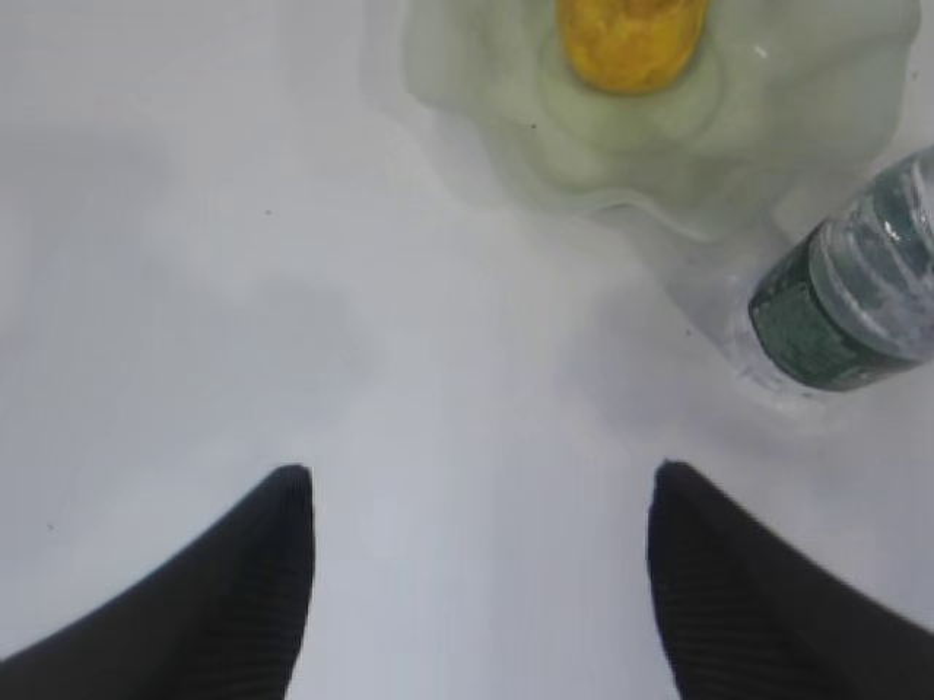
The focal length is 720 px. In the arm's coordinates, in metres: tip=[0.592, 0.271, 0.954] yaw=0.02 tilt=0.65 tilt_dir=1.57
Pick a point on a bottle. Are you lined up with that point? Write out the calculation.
Bottle: pixel (841, 314)
Where the gripper would land, going straight down: (465, 527)
Offset right in the image ≈ 0.118 m
Offset up in the image ≈ 0.067 m
Image right, in the arm's axes = (cos(yaw), sin(yaw)) = (cos(0.02), sin(0.02)) = (1.000, 0.020)
Image up, in the arm's axes = (-sin(yaw), cos(yaw)) = (-0.020, 1.000)
Move = offset right × image right + offset up × image up = 0.118 × (1.000, 0.020) + 0.067 × (-0.020, 1.000) = (0.117, 0.069) m
New position = tip + move = (0.592, 0.271) + (0.117, 0.069) = (0.709, 0.340) m
Distance to move = √(0.117² + 0.069²) = 0.136 m
Lined up (within 0.02 m)? 0.136 ≥ 0.02, so no
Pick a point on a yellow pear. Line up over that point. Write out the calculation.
Yellow pear: pixel (631, 47)
Where the gripper would land, going straight down: (465, 527)
Offset right in the image ≈ 0.068 m
Offset up in the image ≈ 0.197 m
Image right, in the arm's axes = (cos(yaw), sin(yaw)) = (cos(0.02), sin(0.02)) = (1.000, 0.020)
Image up, in the arm's axes = (-sin(yaw), cos(yaw)) = (-0.020, 1.000)
Move = offset right × image right + offset up × image up = 0.068 × (1.000, 0.020) + 0.197 × (-0.020, 1.000) = (0.064, 0.198) m
New position = tip + move = (0.592, 0.271) + (0.064, 0.198) = (0.656, 0.469) m
Distance to move = √(0.064² + 0.198²) = 0.208 m
Already lined up (within 0.02 m)? 0.208 ≥ 0.02, so no
